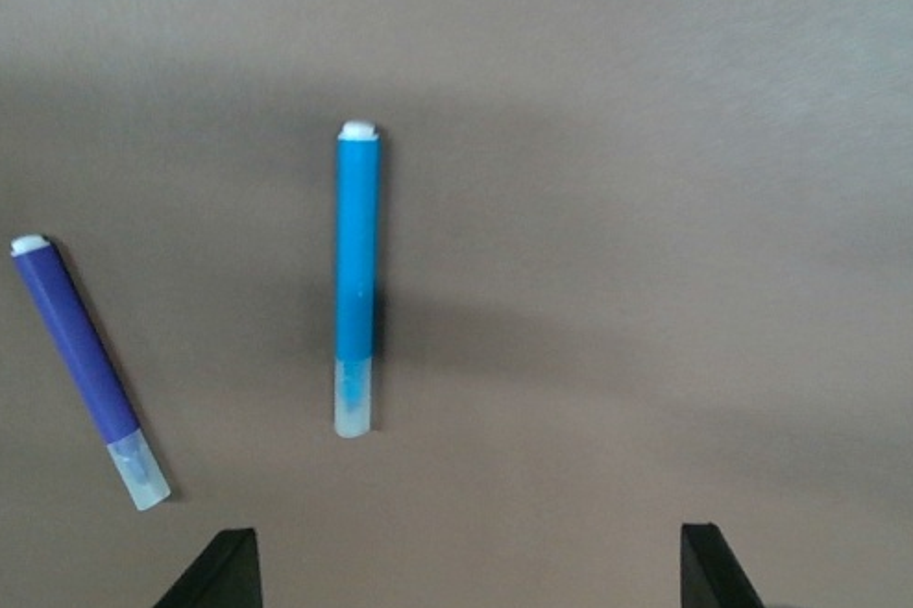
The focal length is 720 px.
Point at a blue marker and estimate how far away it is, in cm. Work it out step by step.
Location: (39, 265)
Edge pixels: (26, 237), (158, 501)
Apparent size = √((158 − 26)² + (501 − 237)²) = 295 px
Actual size ≈ 13.3 cm
Depth = focal length × actual size / apparent size = 720 × 13.3 / 295 = 32.5 cm
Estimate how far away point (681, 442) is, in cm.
31.0
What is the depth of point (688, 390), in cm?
30.4
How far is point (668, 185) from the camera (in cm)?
28.3
